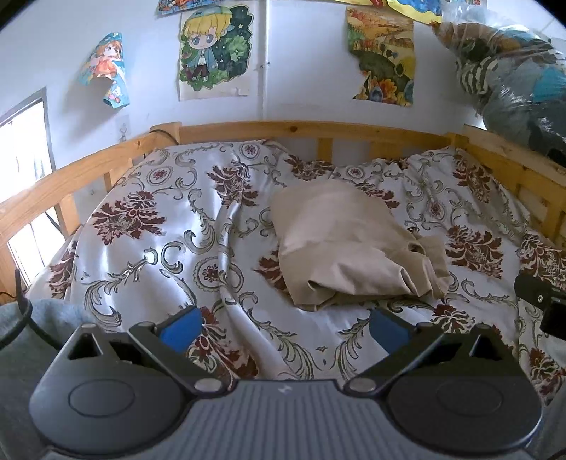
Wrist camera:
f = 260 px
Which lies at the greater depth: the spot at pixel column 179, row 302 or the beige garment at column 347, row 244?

The beige garment at column 347, row 244

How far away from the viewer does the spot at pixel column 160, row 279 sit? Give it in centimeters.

32.8 cm

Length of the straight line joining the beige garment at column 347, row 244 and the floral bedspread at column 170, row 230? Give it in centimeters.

30.4 cm

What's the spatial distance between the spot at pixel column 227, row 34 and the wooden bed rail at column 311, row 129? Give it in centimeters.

46.5 cm

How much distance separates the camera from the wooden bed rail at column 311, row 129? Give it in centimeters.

79.6 cm

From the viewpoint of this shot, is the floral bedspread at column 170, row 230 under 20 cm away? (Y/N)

N

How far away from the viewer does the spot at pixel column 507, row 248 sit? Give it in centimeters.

42.5 cm

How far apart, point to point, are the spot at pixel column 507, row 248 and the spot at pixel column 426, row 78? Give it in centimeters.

71.0 cm

